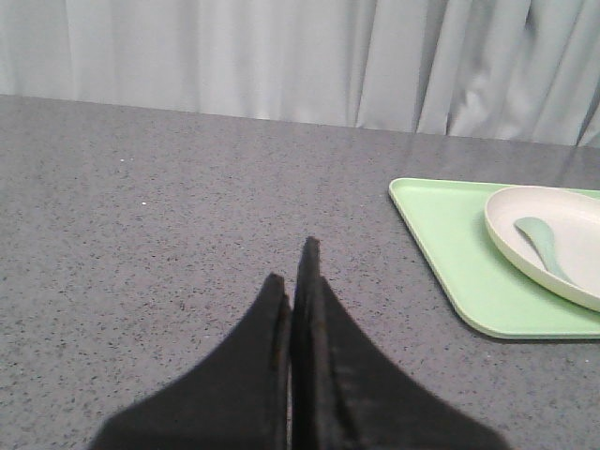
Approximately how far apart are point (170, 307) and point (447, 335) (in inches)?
9.00

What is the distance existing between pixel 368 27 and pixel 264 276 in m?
0.454

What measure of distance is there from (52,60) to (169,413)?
0.740 meters

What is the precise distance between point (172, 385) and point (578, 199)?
2.082ft

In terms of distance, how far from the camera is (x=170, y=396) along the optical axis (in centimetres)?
6.5

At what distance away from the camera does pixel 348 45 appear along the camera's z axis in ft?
2.320

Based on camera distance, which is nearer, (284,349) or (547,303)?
(284,349)

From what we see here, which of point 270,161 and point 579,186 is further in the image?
point 579,186

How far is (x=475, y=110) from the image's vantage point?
0.790 meters

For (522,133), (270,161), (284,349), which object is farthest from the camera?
(522,133)

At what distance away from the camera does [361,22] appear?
691mm

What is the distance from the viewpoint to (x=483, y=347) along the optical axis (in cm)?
37.8

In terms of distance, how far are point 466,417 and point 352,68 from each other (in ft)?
2.326

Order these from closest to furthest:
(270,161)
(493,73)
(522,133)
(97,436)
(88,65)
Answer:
(97,436) < (270,161) < (88,65) < (493,73) < (522,133)

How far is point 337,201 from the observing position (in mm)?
552

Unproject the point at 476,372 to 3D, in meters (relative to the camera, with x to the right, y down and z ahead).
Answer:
(0.135, 0.129, 0.354)

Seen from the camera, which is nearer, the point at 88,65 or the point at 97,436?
the point at 97,436

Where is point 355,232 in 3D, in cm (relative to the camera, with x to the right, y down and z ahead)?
(6.0, 3.0, 49.9)

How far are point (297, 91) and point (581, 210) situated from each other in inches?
17.06

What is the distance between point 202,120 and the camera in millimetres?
712

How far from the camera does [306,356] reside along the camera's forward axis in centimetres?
9.5

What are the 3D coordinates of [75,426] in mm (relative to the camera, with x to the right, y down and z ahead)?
(-135, 133, 278)

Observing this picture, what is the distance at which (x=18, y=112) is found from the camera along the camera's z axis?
0.643m
